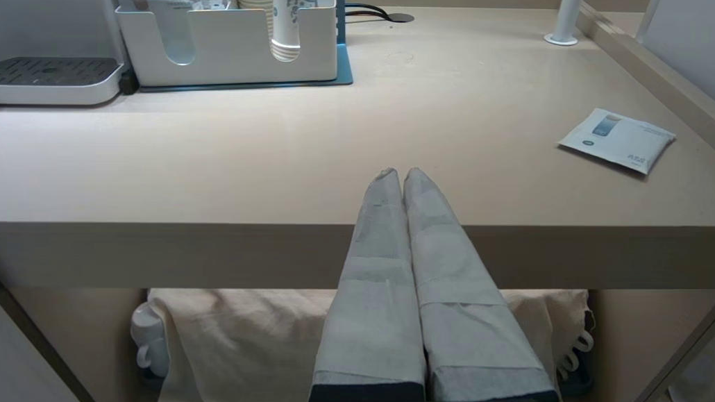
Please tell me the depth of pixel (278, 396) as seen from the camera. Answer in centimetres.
76.4
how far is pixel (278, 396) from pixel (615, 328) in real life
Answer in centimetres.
56.5
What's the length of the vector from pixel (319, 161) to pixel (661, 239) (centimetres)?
35.2
